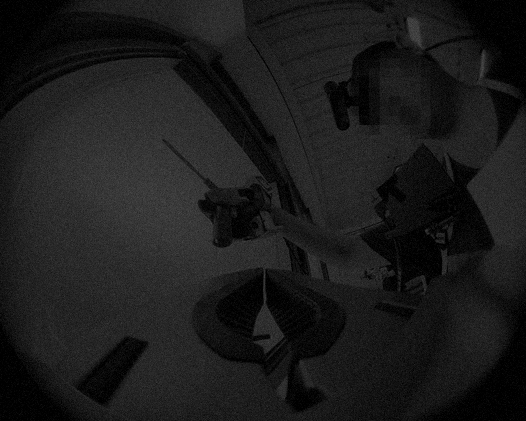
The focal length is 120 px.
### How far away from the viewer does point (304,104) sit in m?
1.133 m.

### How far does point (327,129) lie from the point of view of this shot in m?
1.374 m.

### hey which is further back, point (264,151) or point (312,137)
Point (312,137).

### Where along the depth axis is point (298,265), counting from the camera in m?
0.501 m.

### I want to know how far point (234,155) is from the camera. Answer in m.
0.511 m.

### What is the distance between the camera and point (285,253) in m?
0.540 m.

